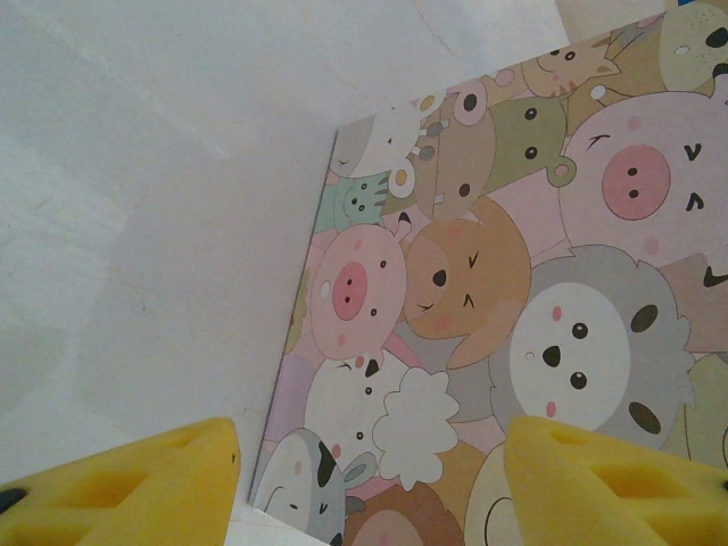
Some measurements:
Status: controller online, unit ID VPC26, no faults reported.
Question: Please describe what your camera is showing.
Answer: Two yellow gripper fingers are over a pale, shiny surface with a flat item covered in cartoon animals such as pigs on the right.

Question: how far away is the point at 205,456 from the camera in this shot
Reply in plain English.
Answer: The depth of the point at 205,456 is 7.8 cm.

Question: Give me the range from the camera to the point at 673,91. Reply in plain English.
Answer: The camera is separated from the point at 673,91 by 15.1 cm.

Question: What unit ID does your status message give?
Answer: VPC26

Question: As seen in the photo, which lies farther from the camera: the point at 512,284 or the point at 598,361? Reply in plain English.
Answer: From the camera's viewpoint, the farther of the point at 512,284 and the point at 598,361 is the point at 512,284.

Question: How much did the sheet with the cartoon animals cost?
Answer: I can't tell its price from the picture.

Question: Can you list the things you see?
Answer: Yellow gripper fingers, cartoon animal-print sheet, pale surface

